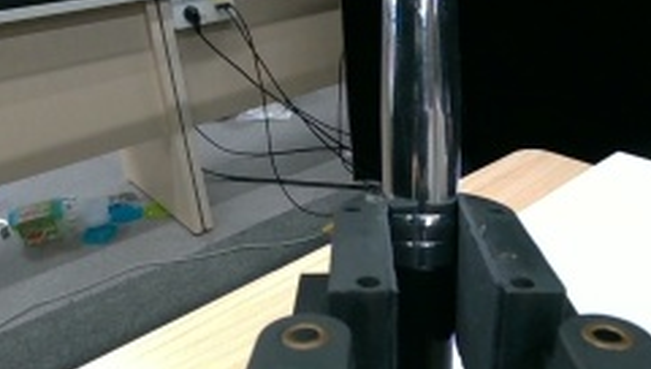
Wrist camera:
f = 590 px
The depth of the surface at (x=61, y=283) is 1.66 metres.
Measured from the camera, the surface at (x=158, y=302) is 1.55 metres away.
The surface at (x=123, y=28) is at a depth of 1.43 metres.
As the crow flies, the surface at (x=123, y=28) to the surface at (x=61, y=283) is 0.72 metres.
From the viewpoint of this photo, the surface at (x=299, y=240) is 1.73 metres away.
Along the camera's viewing axis, the surface at (x=188, y=4) is 1.48 metres out.
